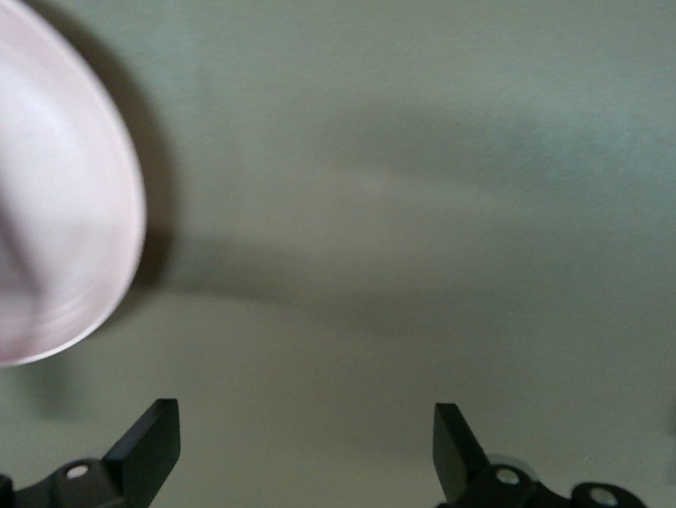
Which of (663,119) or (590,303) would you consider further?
(590,303)

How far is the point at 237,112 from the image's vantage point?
0.225 meters

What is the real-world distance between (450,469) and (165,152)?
0.199 m

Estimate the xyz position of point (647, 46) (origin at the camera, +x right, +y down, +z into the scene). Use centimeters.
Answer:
(15.7, -10.5, 22.3)

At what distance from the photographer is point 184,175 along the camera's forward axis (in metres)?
0.233

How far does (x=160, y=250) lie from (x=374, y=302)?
129mm

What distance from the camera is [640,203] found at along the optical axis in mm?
250

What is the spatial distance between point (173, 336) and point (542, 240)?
0.229 meters

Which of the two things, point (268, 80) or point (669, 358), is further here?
point (669, 358)

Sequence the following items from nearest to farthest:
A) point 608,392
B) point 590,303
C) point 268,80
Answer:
1. point 268,80
2. point 590,303
3. point 608,392

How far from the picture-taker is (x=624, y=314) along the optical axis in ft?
0.896

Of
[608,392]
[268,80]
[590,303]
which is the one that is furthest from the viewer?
[608,392]

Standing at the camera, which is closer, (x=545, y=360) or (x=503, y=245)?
(x=503, y=245)

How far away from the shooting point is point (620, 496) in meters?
0.094

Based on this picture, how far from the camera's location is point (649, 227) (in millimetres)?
255

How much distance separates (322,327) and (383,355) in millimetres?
44

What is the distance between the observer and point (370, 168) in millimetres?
237

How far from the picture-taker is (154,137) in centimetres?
22.6

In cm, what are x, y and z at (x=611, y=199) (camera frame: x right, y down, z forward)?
(15.7, -3.1, 24.8)

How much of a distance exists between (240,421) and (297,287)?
0.105 meters

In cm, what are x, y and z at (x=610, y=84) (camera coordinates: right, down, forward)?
(14.3, -8.9, 22.8)

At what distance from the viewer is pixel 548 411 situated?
29.5cm

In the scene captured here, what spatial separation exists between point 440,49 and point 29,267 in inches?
9.88
